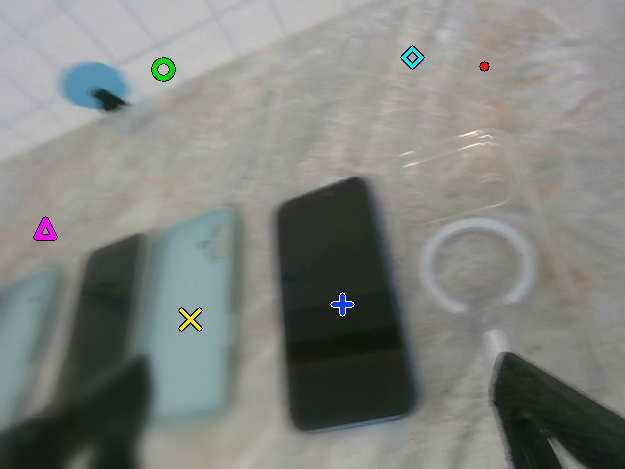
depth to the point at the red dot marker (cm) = 27
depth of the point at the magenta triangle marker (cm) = 40
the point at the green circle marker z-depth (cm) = 45
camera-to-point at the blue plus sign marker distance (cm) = 21
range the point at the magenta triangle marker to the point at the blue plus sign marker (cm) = 36
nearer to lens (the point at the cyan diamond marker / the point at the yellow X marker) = point at the yellow X marker
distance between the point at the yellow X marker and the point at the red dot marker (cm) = 27
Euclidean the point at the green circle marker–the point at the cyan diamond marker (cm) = 30
